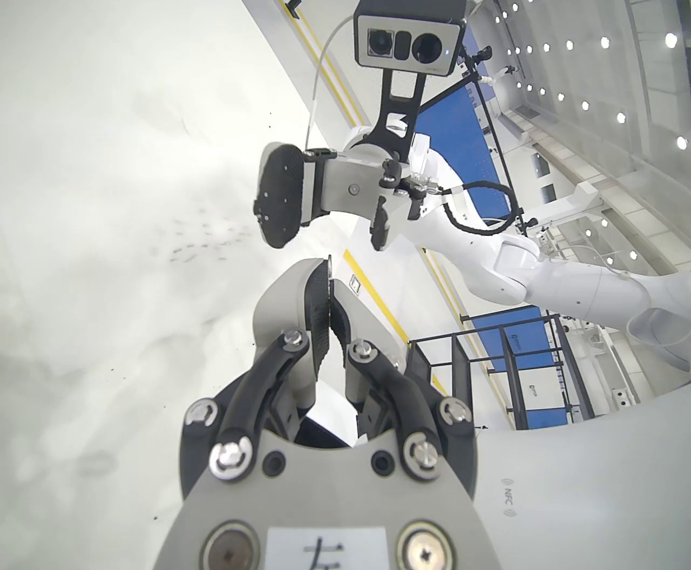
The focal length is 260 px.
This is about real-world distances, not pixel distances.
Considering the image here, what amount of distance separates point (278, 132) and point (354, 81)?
9.010ft

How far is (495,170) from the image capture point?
2.637 m

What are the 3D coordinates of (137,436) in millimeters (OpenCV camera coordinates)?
(-153, 118, 190)

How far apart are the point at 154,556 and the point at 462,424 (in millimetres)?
263

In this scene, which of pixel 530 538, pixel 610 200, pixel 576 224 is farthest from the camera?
pixel 576 224

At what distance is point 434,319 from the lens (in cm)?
344.2

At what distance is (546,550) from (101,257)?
19.77 inches

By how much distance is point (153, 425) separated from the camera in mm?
200

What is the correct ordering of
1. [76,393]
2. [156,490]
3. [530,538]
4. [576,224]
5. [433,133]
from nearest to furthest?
[76,393]
[156,490]
[530,538]
[433,133]
[576,224]

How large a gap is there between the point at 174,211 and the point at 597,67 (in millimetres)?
6332

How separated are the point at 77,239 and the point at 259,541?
0.244 metres

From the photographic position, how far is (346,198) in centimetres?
19.6

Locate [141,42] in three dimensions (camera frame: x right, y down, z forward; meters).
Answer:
(-0.220, -0.274, 0.262)

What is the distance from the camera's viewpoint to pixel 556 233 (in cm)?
503.3

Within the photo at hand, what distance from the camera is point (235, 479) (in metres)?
0.055

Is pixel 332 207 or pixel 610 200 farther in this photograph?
pixel 610 200

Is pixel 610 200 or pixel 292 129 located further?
pixel 610 200

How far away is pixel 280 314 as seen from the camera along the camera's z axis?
92 mm

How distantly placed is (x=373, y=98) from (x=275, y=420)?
10.377ft

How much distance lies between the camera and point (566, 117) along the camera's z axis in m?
4.703

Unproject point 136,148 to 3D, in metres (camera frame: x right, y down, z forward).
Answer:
(-0.192, -0.132, 0.237)

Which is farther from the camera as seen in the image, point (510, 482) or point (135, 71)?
point (510, 482)

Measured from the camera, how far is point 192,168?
0.934ft
